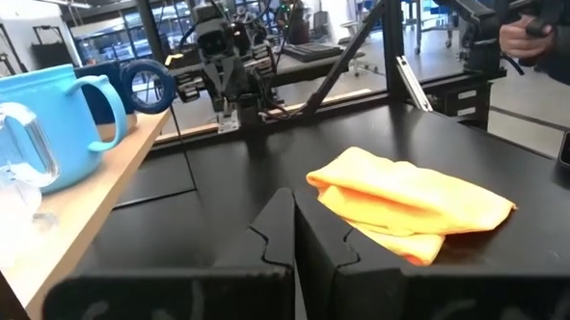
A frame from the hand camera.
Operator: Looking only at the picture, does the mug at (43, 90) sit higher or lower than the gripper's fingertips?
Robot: The mug at (43, 90) is higher in the picture.
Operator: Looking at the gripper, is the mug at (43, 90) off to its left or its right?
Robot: The mug at (43, 90) lies to the gripper's left.
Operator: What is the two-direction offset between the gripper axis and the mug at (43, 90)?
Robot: You'd move 16.9 cm to the left and 2.0 cm up.
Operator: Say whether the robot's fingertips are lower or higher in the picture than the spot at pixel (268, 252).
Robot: In the picture, the robot's fingertips appear higher than the spot at pixel (268, 252).
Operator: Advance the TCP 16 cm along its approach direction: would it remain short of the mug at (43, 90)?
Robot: nope
